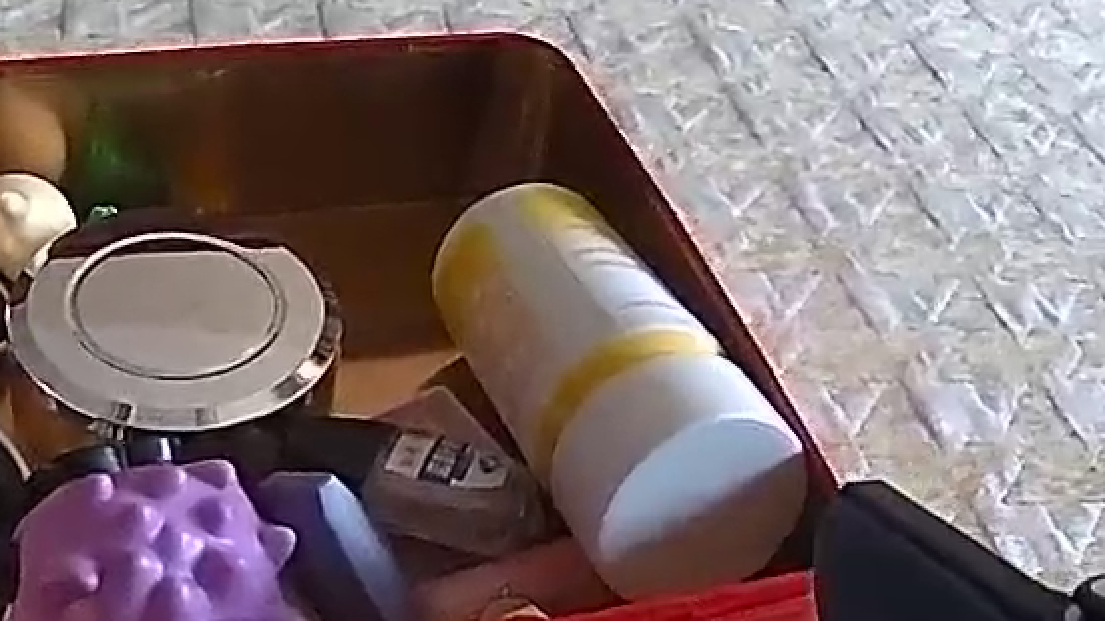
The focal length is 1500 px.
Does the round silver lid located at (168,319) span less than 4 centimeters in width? No
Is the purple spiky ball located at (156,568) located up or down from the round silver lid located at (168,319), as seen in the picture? down
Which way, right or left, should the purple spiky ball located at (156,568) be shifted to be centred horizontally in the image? right
